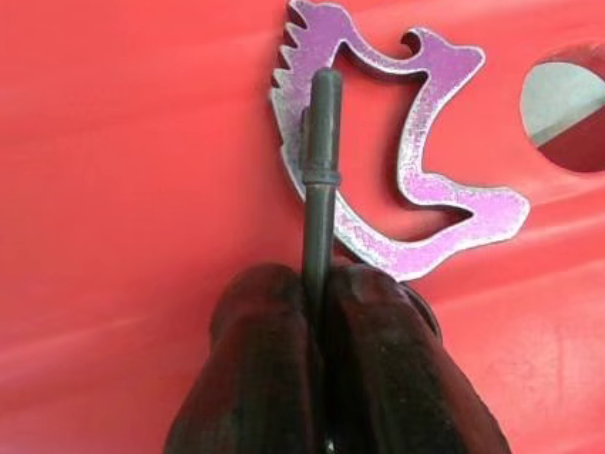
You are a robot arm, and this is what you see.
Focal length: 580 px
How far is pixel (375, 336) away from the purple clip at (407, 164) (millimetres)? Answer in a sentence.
The distance of pixel (375, 336) from the purple clip at (407, 164) is about 43 mm.

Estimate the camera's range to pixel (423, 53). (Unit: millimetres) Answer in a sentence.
Along the camera's viewing axis, pixel (423, 53) is 114 mm out.

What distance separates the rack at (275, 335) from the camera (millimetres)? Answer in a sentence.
I'd need a view that shows the rack, and this one doesn't.

